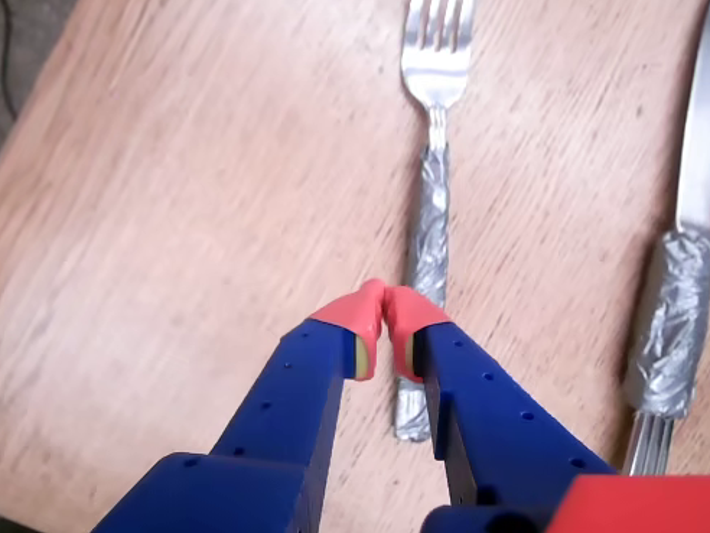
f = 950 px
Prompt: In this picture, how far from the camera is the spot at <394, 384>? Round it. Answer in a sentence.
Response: Along the camera's viewing axis, the spot at <394, 384> is 32cm out.

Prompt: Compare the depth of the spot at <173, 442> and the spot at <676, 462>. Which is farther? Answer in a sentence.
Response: Out of the spot at <173, 442> and the spot at <676, 462>, the one further from the camera is the spot at <676, 462>.

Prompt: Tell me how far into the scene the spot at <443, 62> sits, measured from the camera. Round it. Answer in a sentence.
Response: The camera is separated from the spot at <443, 62> by 30cm.

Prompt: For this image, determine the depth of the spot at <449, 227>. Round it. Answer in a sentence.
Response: From the lens, the spot at <449, 227> is about 31cm away.

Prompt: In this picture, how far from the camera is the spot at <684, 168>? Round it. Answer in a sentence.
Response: The scene depth at the spot at <684, 168> is 32cm.

